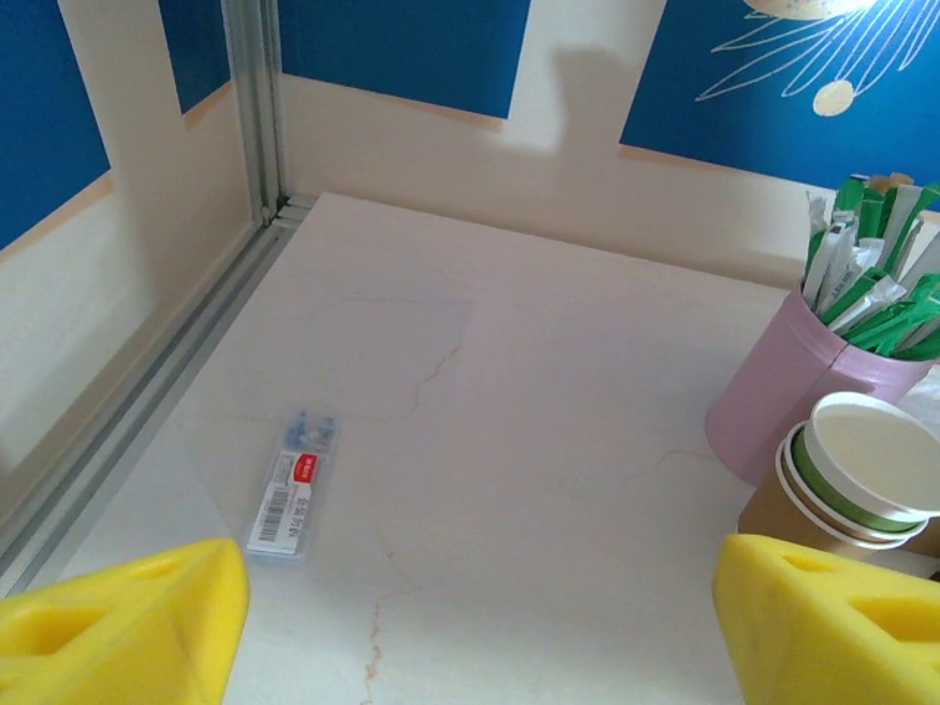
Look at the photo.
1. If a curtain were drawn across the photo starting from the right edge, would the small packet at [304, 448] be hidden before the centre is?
No
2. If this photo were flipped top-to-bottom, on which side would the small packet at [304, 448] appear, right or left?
Left
